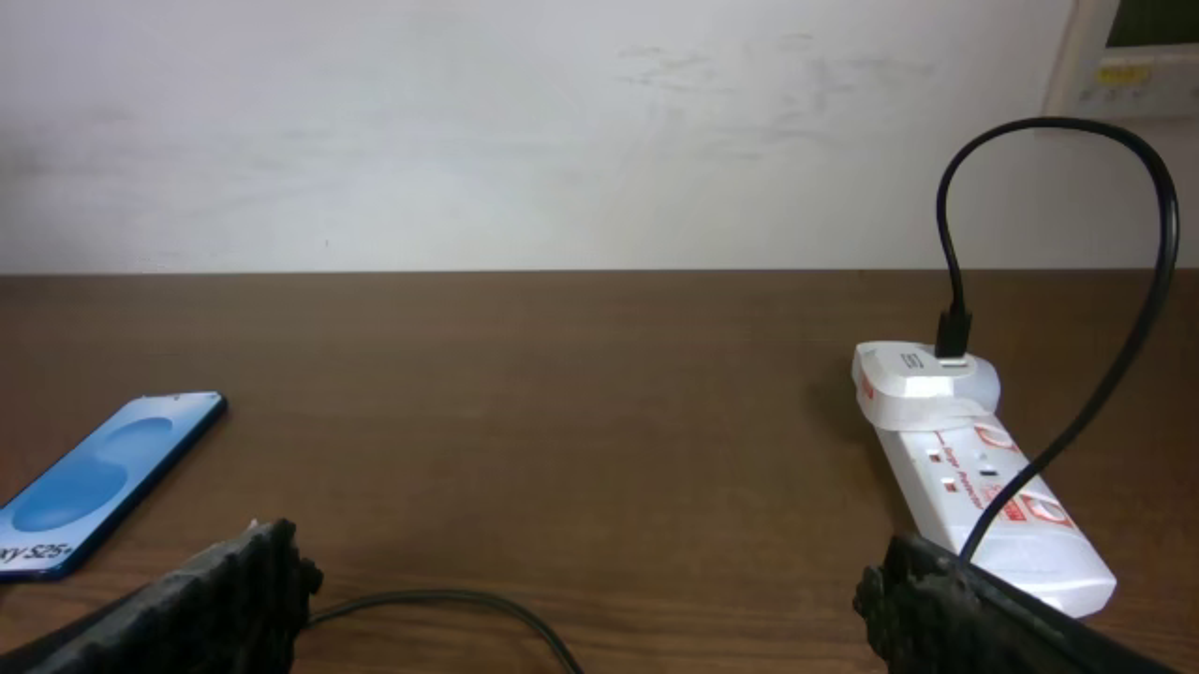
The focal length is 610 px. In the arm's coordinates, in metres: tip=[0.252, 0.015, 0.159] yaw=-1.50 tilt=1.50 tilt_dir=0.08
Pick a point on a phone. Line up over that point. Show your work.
Phone: pixel (64, 513)
Where the gripper would land: below the picture
Gap right in the picture ≈ -0.311 m
Gap up in the picture ≈ 0.180 m
Picture right, in the arm's axes = (cos(yaw), sin(yaw)) = (cos(-1.50), sin(-1.50)) = (0.071, -0.997)
Picture up, in the arm's axes = (-sin(yaw), cos(yaw)) = (0.997, 0.071)
Move = gap right * picture right + gap up * picture up = -0.311 * (0.071, -0.997) + 0.180 * (0.997, 0.071) = (0.157, 0.323) m
Target = tip + move = (0.252, 0.015) + (0.157, 0.323) = (0.409, 0.338) m
Length of the move = sqrt(0.157^2 + 0.323^2) = 0.359 m
Lined up already (within 0.02 m)? 0.359 >= 0.02, so no
